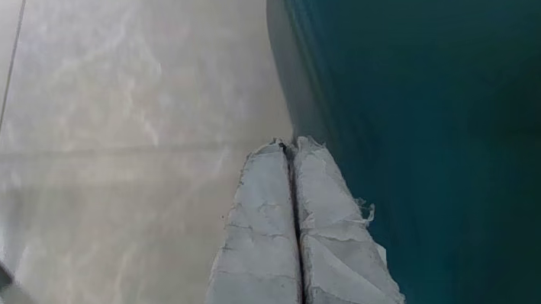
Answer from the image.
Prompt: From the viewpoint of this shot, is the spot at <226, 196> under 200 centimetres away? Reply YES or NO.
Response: YES

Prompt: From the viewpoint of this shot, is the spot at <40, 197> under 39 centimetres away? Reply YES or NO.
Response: NO

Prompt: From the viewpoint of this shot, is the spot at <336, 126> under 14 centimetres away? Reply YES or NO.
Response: NO

